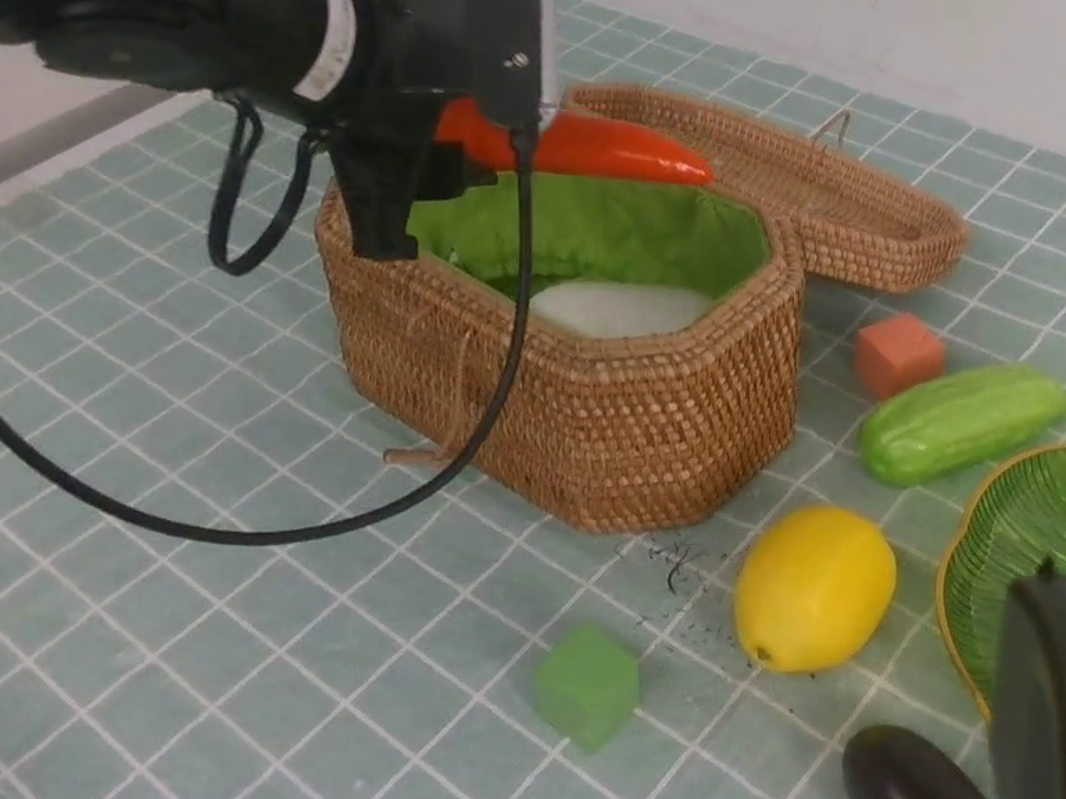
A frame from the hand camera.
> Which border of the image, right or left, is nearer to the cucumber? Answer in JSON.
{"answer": "right"}
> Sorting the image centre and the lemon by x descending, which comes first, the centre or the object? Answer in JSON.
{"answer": "the object"}
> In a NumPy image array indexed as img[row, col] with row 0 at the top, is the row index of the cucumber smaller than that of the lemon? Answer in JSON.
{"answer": "yes"}
